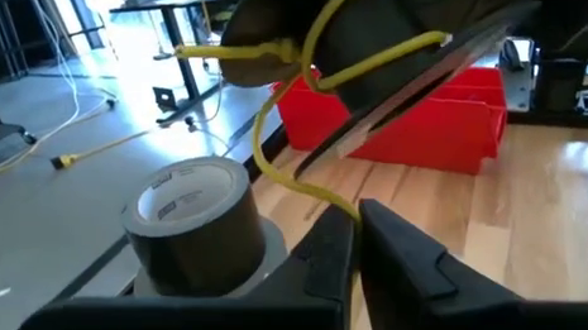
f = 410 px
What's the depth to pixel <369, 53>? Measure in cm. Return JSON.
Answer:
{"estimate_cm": 10.0}
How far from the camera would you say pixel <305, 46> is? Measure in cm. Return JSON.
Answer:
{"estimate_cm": 10.8}
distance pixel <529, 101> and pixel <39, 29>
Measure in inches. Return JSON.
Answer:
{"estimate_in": 172.5}
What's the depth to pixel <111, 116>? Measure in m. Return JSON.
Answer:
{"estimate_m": 3.206}
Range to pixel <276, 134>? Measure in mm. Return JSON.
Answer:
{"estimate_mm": 629}
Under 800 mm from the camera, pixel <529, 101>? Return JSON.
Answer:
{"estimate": true}
